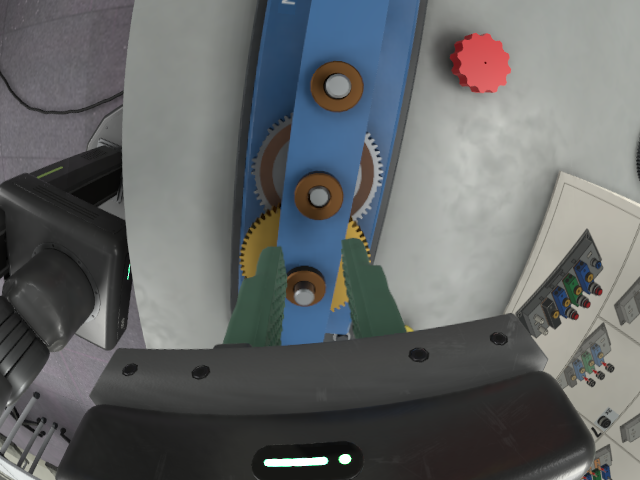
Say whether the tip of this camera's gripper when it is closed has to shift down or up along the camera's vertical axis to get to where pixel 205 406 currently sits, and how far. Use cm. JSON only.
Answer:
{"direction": "down", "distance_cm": 2.5}

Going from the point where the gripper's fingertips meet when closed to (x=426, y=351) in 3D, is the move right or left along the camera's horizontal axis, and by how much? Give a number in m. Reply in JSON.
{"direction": "right", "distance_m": 0.027}

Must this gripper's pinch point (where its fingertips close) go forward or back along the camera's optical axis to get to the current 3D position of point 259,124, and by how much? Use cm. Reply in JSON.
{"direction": "forward", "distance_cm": 5.2}

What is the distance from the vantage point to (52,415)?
75.52 inches

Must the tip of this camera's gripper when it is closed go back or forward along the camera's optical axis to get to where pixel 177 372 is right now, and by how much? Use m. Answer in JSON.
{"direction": "back", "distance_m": 0.095}

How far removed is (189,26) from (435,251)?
0.935 ft

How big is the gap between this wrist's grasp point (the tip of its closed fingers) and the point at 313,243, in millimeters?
32

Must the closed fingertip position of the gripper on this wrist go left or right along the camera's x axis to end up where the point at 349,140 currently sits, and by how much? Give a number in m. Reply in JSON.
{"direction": "right", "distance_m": 0.019}

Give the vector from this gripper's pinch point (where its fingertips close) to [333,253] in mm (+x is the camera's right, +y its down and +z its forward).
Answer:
(12, -2, 35)

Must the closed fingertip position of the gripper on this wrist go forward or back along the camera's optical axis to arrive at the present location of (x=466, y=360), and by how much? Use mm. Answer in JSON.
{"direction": "back", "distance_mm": 100}

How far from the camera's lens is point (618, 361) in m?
0.201

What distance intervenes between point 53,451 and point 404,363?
15.132ft

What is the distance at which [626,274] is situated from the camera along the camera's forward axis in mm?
199

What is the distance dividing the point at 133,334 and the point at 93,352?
0.418 metres

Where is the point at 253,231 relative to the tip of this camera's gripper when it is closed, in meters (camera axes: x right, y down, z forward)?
(-0.041, -0.016, 0.052)

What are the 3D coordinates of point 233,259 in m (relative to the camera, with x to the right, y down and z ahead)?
(-0.075, 0.017, 0.276)

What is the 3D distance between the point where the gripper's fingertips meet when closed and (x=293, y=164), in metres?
0.054

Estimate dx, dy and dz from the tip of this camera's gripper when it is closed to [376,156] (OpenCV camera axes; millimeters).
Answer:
(42, -68, 54)

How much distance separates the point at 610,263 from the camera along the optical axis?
213 mm

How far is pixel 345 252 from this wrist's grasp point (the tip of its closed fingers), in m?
0.024
